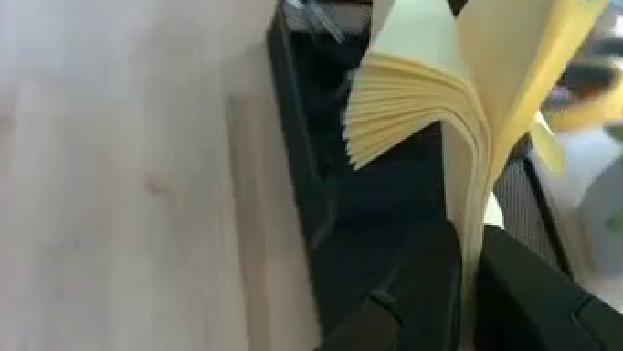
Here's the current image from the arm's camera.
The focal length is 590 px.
Question: Please verify whether the lens is less than 5 inches from the point at (512,112).
1: No 2: Yes
Answer: 2: Yes

Question: Estimate the camera's range to the point at (57,320).
1: 40.7 inches 2: 4.8 inches 3: 20.0 inches 4: 9.8 inches
Answer: 4: 9.8 inches

Question: Need to know the nearer one: the point at (31,273) or the point at (72,41).
1: the point at (72,41) 2: the point at (31,273)
Answer: 2: the point at (31,273)

Question: Which one is deeper in the image, the point at (13,225) or the point at (273,95)?
1: the point at (13,225) 2: the point at (273,95)
Answer: 2: the point at (273,95)

Question: what is distance of the point at (578,203) to the camera
1: 13.3 inches 2: 22.8 inches
Answer: 1: 13.3 inches

